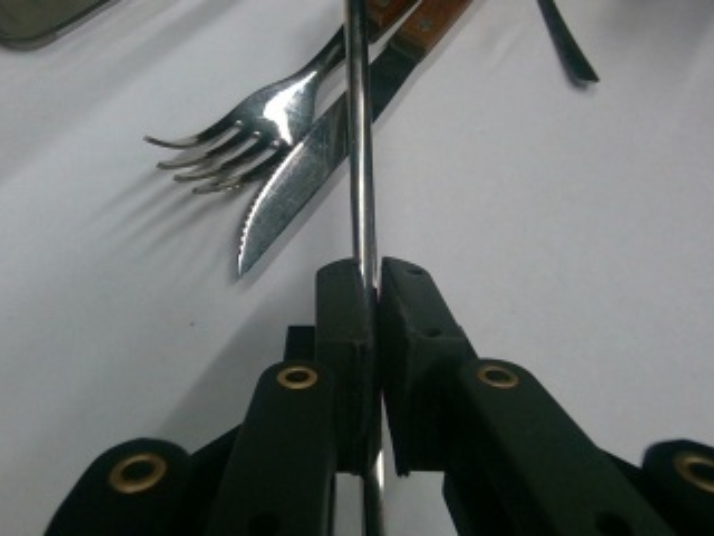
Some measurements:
1. Of the point at (101, 409) and the fork @ (264, 119), which is a longer way from the camera? Format: JSON
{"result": "fork @ (264, 119)"}
2. I want to know how far the thin metal rod @ (360, 144) is from the camera. (in centimeters) Format: JSON
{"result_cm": 12.1}
3. Checking: how far is the serrated knife blade @ (291, 190) from my camera right now, in centimeters? Format: JSON
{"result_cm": 14.0}
4. Where along the depth axis is the point at (451, 391), counting from the camera, in centimeters? Format: JSON
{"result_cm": 7.4}
5. Report the depth difference of the point at (409, 228) with respect to the point at (206, 432). (in centimeters) Format: JSON
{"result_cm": 3.9}
6. Please tell me the depth of the point at (547, 374) as seen from the camera. (in centimeters) Format: JSON
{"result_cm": 13.4}
